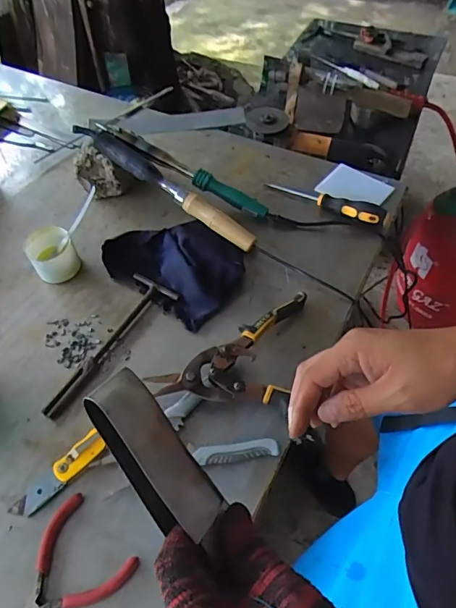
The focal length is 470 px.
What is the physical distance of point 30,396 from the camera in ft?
1.893

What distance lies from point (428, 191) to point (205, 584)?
76.44 inches

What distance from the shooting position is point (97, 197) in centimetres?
76.8

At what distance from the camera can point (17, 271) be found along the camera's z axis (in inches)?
27.38

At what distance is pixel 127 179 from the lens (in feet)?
2.429

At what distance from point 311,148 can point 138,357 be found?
0.655 meters

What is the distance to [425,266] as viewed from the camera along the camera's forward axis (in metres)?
1.240

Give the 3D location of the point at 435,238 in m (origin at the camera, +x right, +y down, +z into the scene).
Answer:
(0.519, -0.164, 1.166)

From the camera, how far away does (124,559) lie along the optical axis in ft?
1.523

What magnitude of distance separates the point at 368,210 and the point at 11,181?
607mm

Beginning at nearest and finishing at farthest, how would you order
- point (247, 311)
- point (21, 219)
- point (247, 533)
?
point (247, 533), point (247, 311), point (21, 219)

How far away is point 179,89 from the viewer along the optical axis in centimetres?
198.6

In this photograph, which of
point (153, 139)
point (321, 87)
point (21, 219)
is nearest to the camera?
point (21, 219)

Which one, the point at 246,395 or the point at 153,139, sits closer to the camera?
the point at 246,395

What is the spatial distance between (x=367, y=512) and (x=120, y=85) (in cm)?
165.0

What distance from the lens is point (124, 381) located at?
0.282m

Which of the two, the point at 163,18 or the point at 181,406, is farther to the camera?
the point at 163,18

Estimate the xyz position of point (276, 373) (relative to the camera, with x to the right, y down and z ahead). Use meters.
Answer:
(0.061, 0.088, 0.585)

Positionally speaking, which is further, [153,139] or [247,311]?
[153,139]

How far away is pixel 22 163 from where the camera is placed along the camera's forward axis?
83.8 centimetres

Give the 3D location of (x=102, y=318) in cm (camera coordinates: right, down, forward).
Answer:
(-17.3, 2.0, 64.1)

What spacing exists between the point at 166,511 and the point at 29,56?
191.2 centimetres

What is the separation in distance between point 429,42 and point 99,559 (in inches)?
59.56
